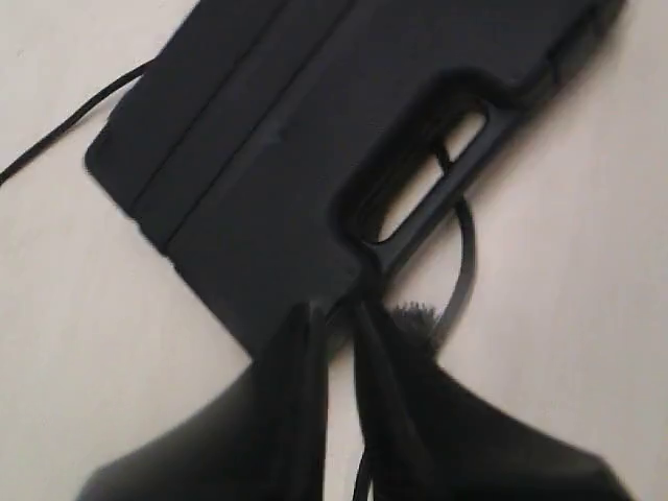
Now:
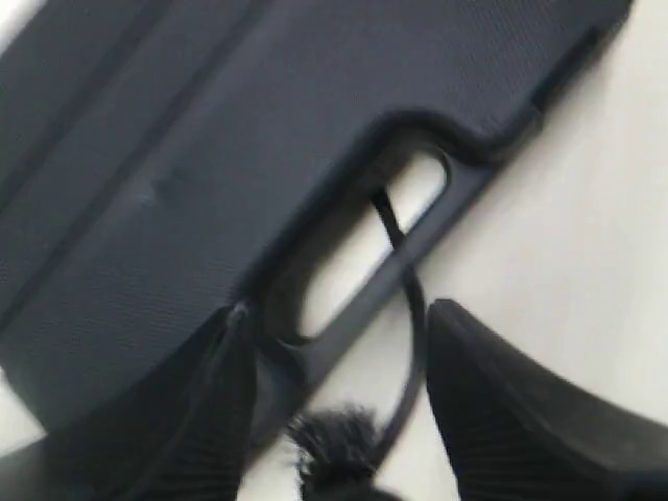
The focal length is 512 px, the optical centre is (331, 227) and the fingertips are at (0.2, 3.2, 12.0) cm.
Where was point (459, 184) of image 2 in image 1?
[495, 124]
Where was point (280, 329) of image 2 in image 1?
[365, 238]
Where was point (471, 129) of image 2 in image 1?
[501, 79]
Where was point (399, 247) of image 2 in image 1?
[448, 172]
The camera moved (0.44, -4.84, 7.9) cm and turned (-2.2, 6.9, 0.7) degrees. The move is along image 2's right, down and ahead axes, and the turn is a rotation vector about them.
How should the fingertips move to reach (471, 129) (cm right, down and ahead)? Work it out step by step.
Match in image 1: (501, 79)
Lens distortion: small
Corrected for the turn = (501, 79) rotated by (2.2, -6.9, -0.7) degrees = (435, 61)
Parallax in y = 61 - 129 = -68 px
Pixels from centre = 61 - 227 = -166 px
Depth = (focal length × move down - pixels from centre × move ahead) / parallax = (512 × (-4.84) - (-166) × 7.9) / (-68) = (-2478.08 - (-1311.4)) / (-68) = -1166.68 / (-68) = 17.2 cm
Right of the camera = (x - centre x) × depth / focal length = (471 - 331) × 17.2 / 512 = 4.7 cm
Down from the camera = (y - centre y) × depth / focal length = (129 - 227) × 17.2 / 512 = -3.3 cm
Offset = (right, down, depth) - fingertips = (4.7, -3.3, 17.2) - (0.2, 3.2, 12.0) = (4.5, -6.5, 5.2) cm
Between the fingers? no
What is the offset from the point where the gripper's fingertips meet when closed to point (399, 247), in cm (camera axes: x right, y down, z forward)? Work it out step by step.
Match in image 1: (448, 172)
Lens distortion: small
Corrected for the turn = (448, 172) rotated by (2.2, -6.9, -0.7) degrees = (384, 152)
Parallax in y = 152 - 247 = -95 px
Pixels from centre = 152 - 227 = -75 px
Depth = (focal length × move down - pixels from centre × move ahead) / parallax = (512 × (-4.84) - (-75) × 7.9) / (-95) = (-2478.08 - (-592.5)) / (-95) = -1885.58 / (-95) = 19.8 cm
Right of the camera = (x - centre x) × depth / focal length = (399 - 331) × 19.8 / 512 = 2.6 cm
Down from the camera = (y - centre y) × depth / focal length = (247 - 227) × 19.8 / 512 = 0.8 cm
Offset = (right, down, depth) - fingertips = (2.6, 0.8, 19.8) - (0.2, 3.2, 12.0) = (2.4, -2.4, 7.8) cm
Between the fingers? no
